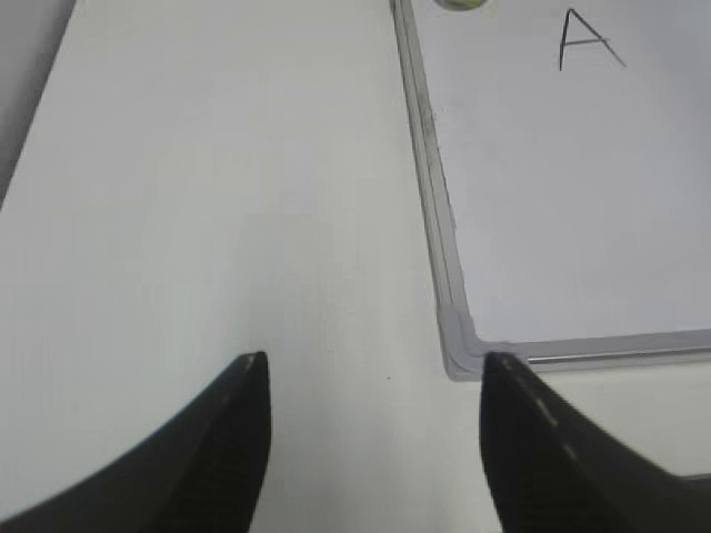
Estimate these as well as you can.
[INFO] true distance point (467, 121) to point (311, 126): 137 millimeters.
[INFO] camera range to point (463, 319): 370 millimeters.
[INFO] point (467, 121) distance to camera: 475 millimeters.
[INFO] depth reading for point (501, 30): 542 millimeters.
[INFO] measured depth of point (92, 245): 429 millimeters.
